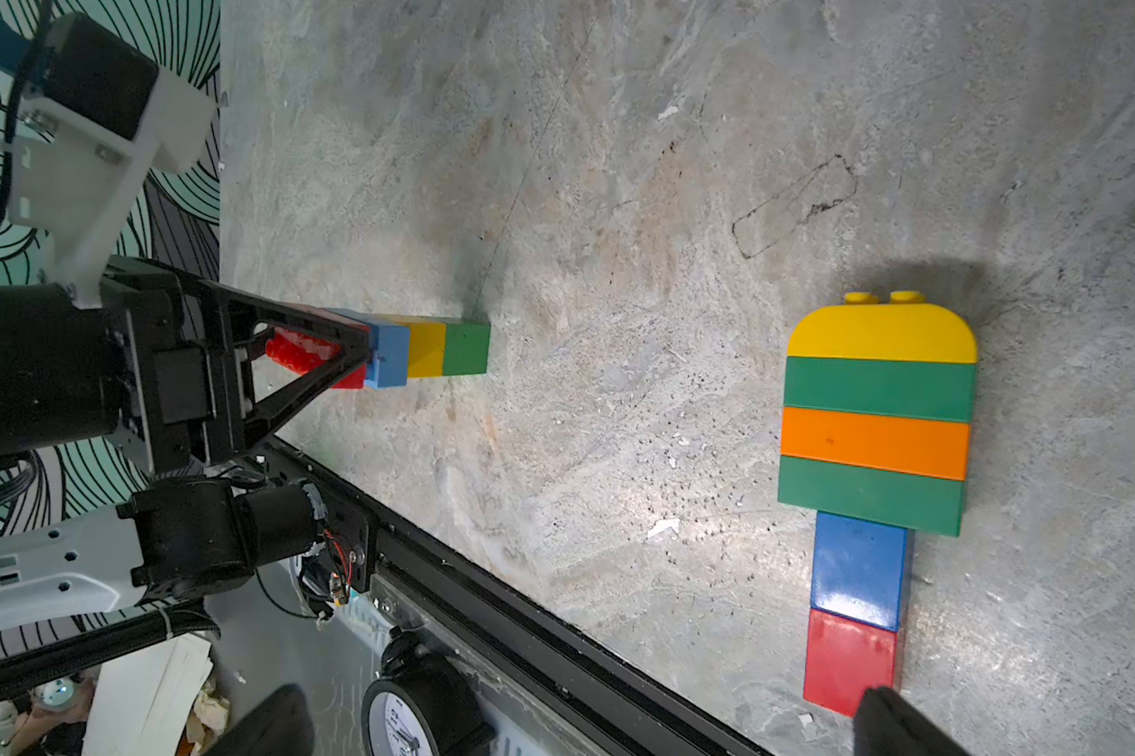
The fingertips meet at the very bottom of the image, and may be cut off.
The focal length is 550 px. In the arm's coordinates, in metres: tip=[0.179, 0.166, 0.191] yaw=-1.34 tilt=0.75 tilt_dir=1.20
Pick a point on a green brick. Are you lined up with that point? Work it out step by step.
Green brick: pixel (855, 491)
Spot straight below the gripper: (818, 524)
Error right in the image ≈ 0.014 m
Error up in the image ≈ 0.014 m
Image right, in the arm's axes = (cos(yaw), sin(yaw)) = (cos(-1.34), sin(-1.34)) = (0.229, -0.973)
Image up, in the arm's axes = (-sin(yaw), cos(yaw)) = (0.973, 0.229)
Move = error right × image right + error up × image up = 0.014 × (0.229, -0.973) + 0.014 × (0.973, 0.229) = (0.017, -0.010) m
Target = tip + move = (0.179, 0.166) + (0.017, -0.010) = (0.196, 0.156) m
Distance to move = √(0.017² + (-0.010)²) = 0.01972 m
Lined up (within 0.02 m)? 0.01972 < 0.02, so yes
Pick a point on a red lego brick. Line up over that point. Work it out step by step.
Red lego brick: pixel (850, 656)
Spot straight below the gripper: (818, 524)
Error right in the image ≈ 0.013 m
Error up in the image ≈ -0.048 m
Image right, in the arm's axes = (cos(yaw), sin(yaw)) = (cos(-1.34), sin(-1.34)) = (0.229, -0.973)
Image up, in the arm's axes = (-sin(yaw), cos(yaw)) = (0.973, 0.229)
Move = error right × image right + error up × image up = 0.013 × (0.229, -0.973) + (-0.048) × (0.973, 0.229) = (-0.044, -0.024) m
Target = tip + move = (0.179, 0.166) + (-0.044, -0.024) = (0.135, 0.142) m
Distance to move = √((-0.044)² + (-0.024)²) = 0.050 m
Already lined up (within 0.02 m)? 0.050 ≥ 0.02, so no
